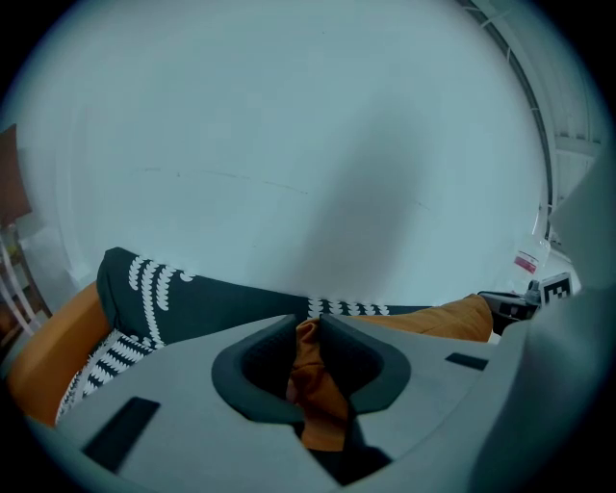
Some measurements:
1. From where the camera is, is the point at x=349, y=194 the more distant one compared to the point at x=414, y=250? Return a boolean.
false
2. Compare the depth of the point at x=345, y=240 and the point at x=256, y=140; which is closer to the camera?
the point at x=256, y=140
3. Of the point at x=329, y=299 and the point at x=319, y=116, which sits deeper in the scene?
the point at x=329, y=299
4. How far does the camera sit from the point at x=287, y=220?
~0.346 m
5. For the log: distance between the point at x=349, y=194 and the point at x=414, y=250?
~0.302 m
